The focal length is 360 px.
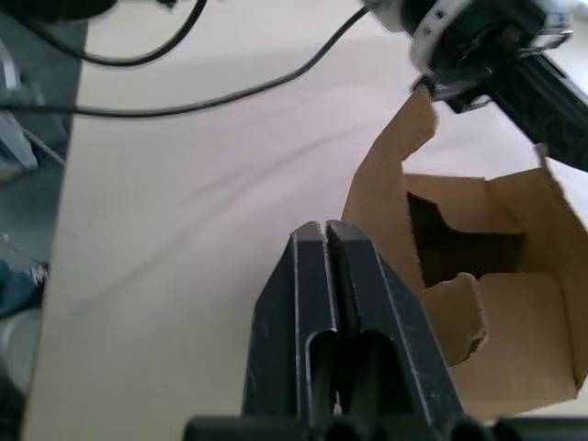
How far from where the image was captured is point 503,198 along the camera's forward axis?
0.573 feet

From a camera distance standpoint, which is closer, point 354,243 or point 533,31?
point 354,243

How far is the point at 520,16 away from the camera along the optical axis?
0.16m

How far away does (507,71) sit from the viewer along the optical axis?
0.587 feet

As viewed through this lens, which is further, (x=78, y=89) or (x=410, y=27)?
(x=78, y=89)

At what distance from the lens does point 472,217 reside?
0.555ft

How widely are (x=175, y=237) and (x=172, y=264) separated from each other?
0.73 inches

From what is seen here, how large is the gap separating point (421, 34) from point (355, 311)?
17.5cm

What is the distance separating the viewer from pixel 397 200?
113 millimetres

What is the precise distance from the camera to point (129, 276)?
0.637 feet

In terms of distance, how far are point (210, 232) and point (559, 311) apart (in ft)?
0.56

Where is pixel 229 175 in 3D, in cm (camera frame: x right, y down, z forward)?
(-4.3, -2.9, 24.1)

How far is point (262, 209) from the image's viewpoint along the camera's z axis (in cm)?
22.8

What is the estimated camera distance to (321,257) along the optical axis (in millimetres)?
73

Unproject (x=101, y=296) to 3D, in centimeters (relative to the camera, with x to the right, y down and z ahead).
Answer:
(-10.0, 4.1, 18.6)

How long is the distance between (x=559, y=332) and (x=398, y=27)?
17.3cm

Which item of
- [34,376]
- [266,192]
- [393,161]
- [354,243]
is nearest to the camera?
[354,243]

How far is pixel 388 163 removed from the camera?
0.12m

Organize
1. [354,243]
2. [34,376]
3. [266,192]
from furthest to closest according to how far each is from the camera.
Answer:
[266,192] > [34,376] > [354,243]

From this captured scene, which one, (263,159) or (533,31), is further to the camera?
(263,159)

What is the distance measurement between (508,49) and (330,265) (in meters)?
0.17

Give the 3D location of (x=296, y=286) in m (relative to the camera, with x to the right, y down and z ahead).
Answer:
(0.001, 0.013, 0.067)
